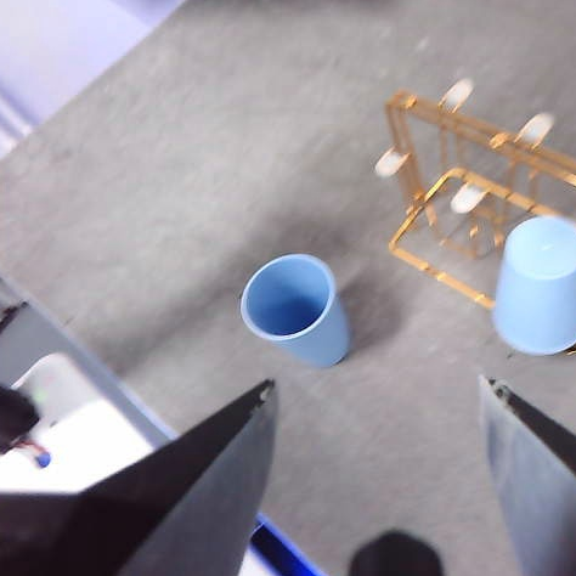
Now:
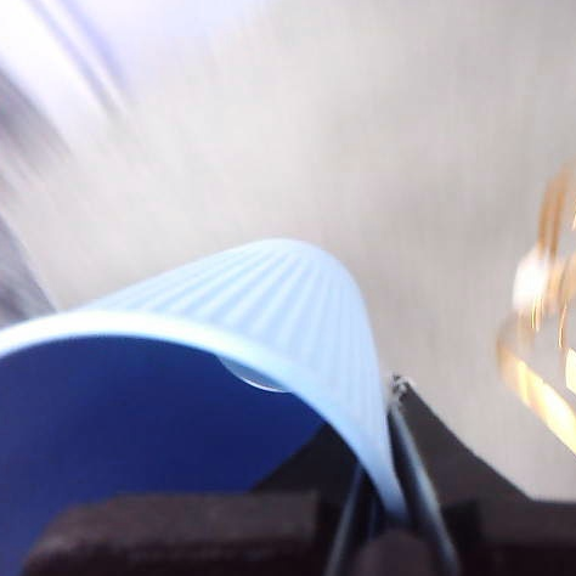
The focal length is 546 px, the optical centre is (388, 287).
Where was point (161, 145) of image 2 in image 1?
[96, 157]
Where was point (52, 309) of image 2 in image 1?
[23, 299]
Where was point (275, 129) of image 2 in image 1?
[191, 128]
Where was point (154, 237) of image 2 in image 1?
[102, 228]
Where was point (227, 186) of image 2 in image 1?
[158, 178]
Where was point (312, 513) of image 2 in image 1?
on the gripper
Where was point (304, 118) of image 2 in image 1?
[214, 116]
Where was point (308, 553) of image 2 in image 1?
on the gripper
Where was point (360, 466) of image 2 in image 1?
on the gripper
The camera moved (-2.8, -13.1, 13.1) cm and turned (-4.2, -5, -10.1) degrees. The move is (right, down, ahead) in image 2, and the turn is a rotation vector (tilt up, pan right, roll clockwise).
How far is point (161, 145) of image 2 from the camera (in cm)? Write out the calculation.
In image 1: (96, 157)
Lens distortion: small
Without the rotation = (96, 157) rotated by (4.2, 5, 10.1) degrees = (178, 75)
Disparity in y = 75 - 145 = -70 px
Pixels from centre = 75 - 287 = -212 px
Depth = (focal length * move down - pixels from centre * move ahead) / disparity = (546 * (-13.1) - (-212) * 13.1) / (-70) = (-7152.6 - (-2777.2)) / (-70) = -4375.4 / (-70) = 62.5 cm
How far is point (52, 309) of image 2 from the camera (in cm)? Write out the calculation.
In image 1: (23, 299)
Lens distortion: small
Without the rotation = (23, 299) rotated by (4.2, 5, 10.1) degrees = (93, 202)
Disparity in y = 202 - 309 = -107 px
Pixels from centre = 202 - 287 = -85 px
Depth = (focal length * move down - pixels from centre * move ahead) / disparity = (546 * (-13.1) - (-85) * 13.1) / (-107) = (-7152.6 - (-1113.5)) / (-107) = -6039.1 / (-107) = 56.4 cm
